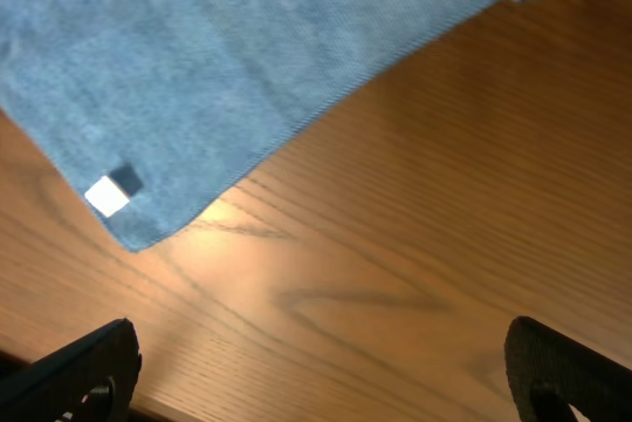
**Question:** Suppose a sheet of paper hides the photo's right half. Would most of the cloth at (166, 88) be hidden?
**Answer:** No.

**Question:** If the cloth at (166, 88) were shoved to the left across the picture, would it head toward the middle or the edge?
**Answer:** The edge.

